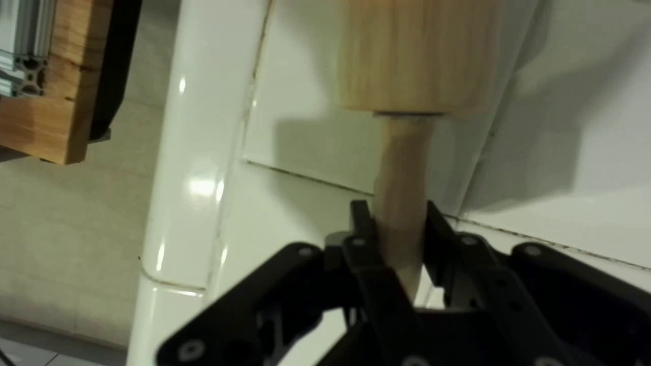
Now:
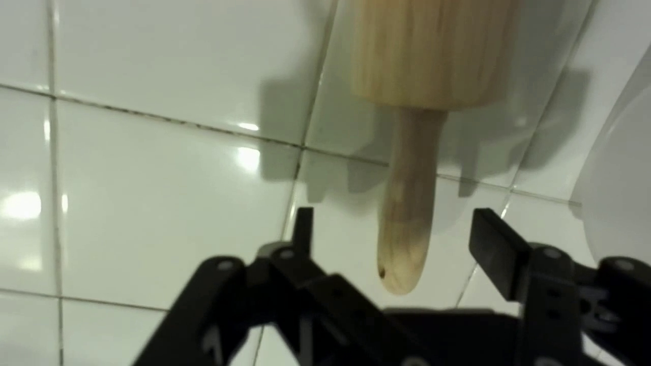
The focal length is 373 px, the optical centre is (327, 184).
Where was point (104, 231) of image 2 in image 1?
hidden
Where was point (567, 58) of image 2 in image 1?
out of view
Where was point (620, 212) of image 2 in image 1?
out of view
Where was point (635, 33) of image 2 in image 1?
out of view
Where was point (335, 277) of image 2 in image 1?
on the gripper
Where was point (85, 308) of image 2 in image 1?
out of view
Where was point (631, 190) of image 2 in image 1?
out of view
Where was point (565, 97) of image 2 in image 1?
out of view
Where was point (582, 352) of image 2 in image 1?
on the gripper
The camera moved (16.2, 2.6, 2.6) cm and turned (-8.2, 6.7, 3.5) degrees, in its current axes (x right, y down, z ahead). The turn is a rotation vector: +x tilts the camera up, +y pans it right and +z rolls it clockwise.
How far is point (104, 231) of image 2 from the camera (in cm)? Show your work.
Same point in image 1: hidden, so can't triangulate
Estimated depth ≈ 18.9 cm
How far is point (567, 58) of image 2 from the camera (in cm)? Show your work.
Same point in image 1: out of view, so can't triangulate
Estimated depth ≈ 17.2 cm
